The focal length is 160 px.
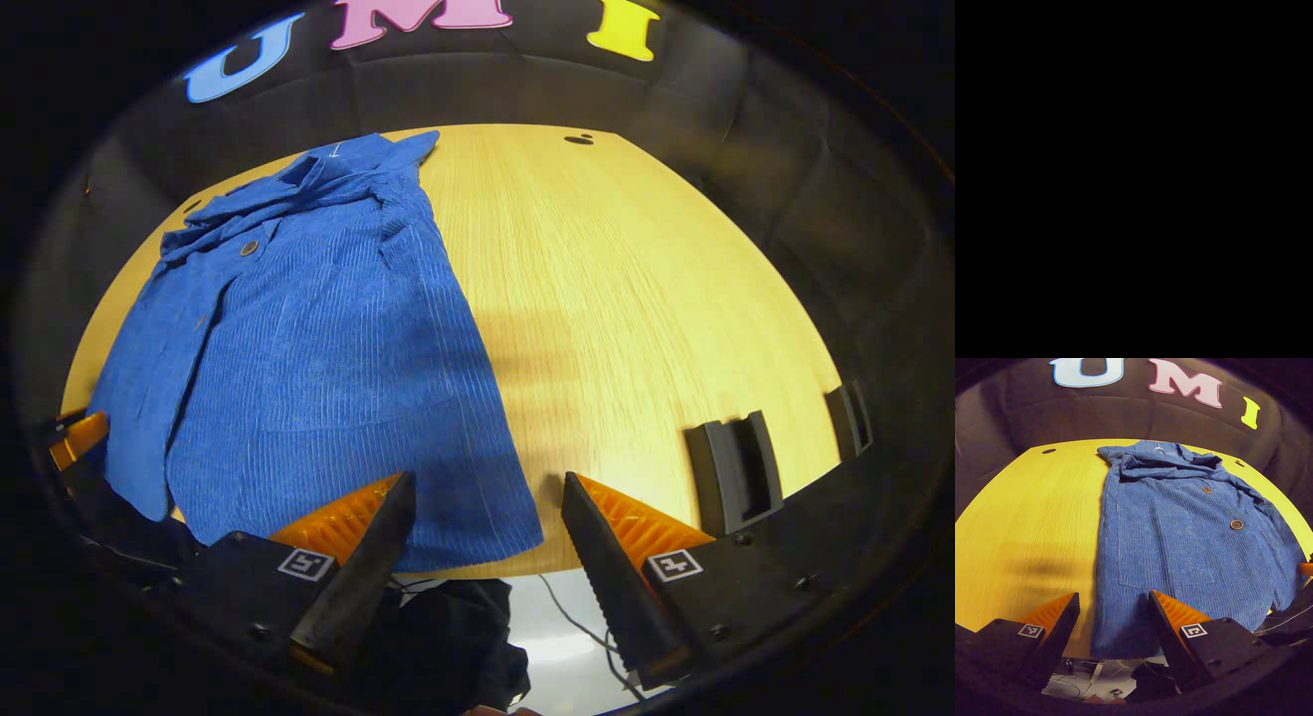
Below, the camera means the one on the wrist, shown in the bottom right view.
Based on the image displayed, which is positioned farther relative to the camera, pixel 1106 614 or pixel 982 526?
pixel 982 526

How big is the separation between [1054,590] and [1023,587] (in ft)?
0.130

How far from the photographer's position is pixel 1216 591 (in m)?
0.152

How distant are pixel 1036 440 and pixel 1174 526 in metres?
0.768

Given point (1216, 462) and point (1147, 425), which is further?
point (1147, 425)

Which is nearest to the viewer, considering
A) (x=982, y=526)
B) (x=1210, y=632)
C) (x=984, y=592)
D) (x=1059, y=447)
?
(x=1210, y=632)

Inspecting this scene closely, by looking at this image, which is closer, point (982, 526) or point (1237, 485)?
point (982, 526)

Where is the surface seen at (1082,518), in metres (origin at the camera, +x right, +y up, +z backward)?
(-0.075, 0.030, -0.220)

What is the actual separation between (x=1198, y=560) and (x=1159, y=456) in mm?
253

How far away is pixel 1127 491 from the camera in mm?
269

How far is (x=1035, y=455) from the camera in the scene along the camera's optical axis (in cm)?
43.8

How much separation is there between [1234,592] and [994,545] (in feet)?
1.094

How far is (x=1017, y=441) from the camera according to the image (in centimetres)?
48.1

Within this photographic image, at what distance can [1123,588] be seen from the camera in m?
0.152

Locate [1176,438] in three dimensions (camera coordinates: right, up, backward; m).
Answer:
(0.223, 0.530, -0.606)

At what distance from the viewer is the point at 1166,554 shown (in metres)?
0.186

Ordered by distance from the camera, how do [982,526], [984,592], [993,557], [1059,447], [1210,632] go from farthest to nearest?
[1059,447], [982,526], [993,557], [984,592], [1210,632]

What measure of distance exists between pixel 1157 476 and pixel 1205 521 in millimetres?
140

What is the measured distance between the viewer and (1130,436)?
59.3cm

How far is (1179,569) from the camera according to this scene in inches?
6.75

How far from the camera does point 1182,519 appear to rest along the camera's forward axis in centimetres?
22.7

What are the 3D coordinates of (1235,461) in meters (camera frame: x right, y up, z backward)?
(0.525, 0.423, -0.595)

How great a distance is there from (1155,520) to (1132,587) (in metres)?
0.111
